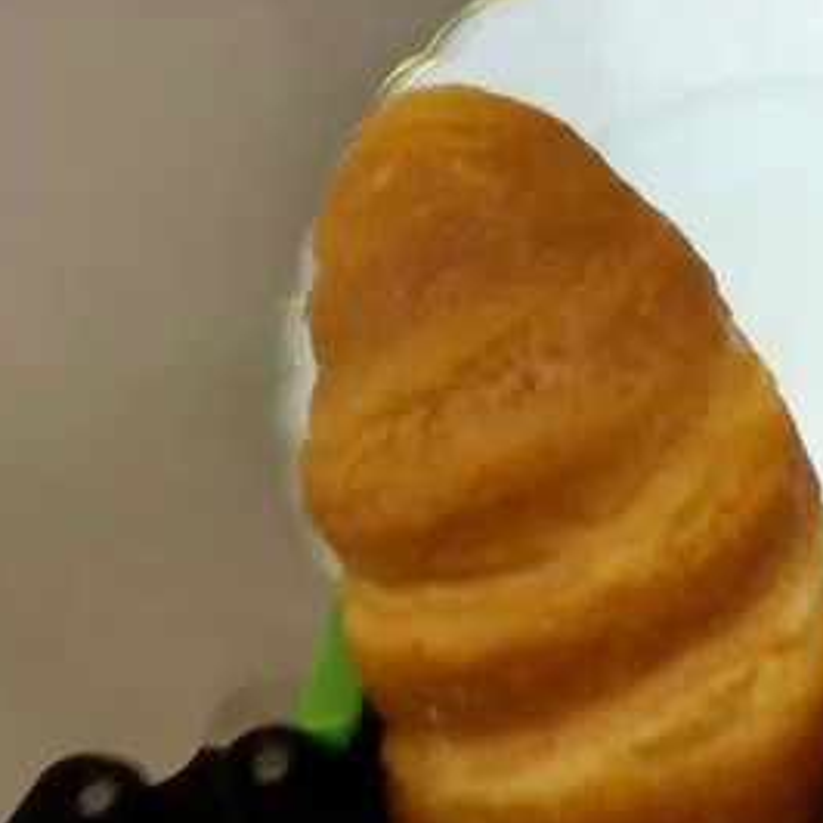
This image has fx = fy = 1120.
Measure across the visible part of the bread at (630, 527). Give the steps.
Real size ~ 4.8 cm
Edge pixels: (344, 604), (810, 480)
Size in pixels = sqrt((810 - 344)**2 + (604 - 480)**2) = 482 px
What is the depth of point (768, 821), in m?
0.099
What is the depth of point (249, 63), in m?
0.241
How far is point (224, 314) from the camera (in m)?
0.258
